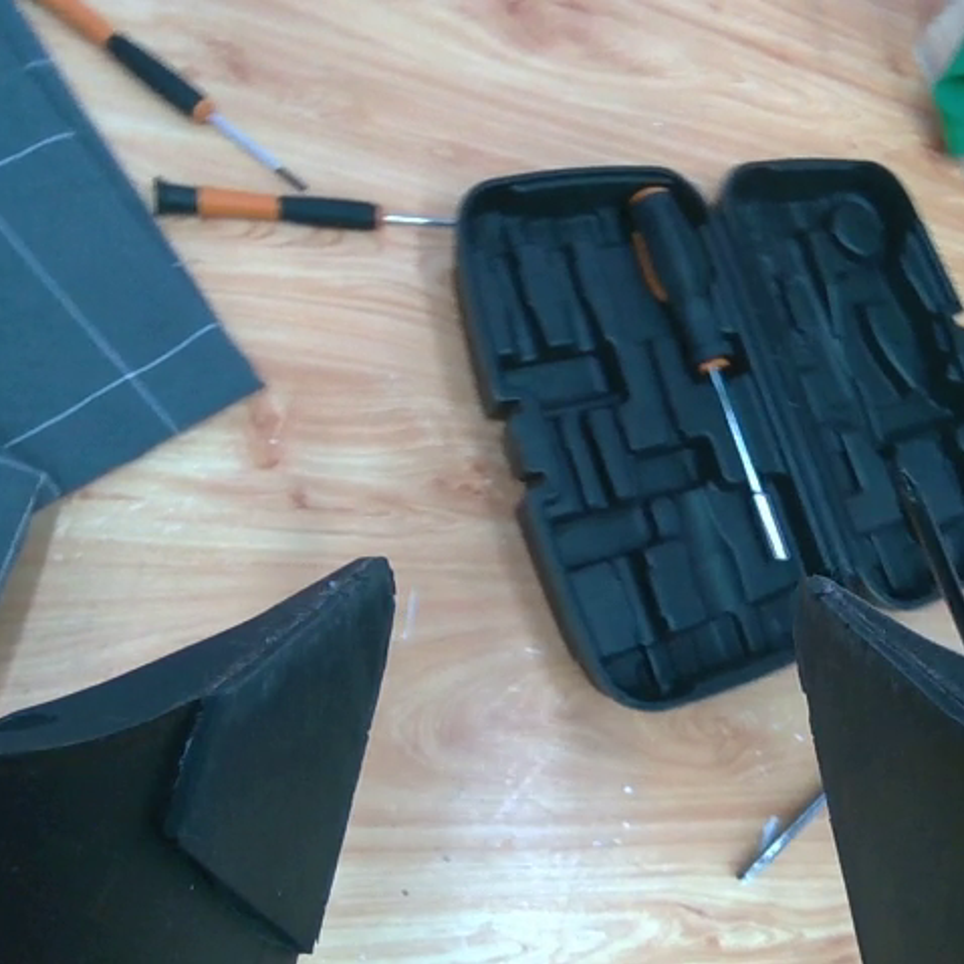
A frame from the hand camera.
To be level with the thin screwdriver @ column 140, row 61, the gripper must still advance 10.7 in.
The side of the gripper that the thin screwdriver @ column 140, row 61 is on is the left.
